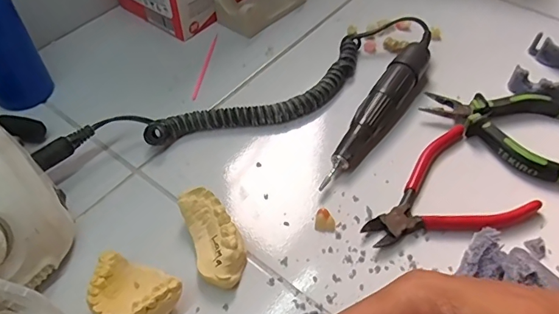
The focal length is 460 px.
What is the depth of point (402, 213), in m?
0.332
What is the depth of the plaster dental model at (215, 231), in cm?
31.3
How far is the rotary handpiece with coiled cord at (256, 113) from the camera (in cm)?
37.3
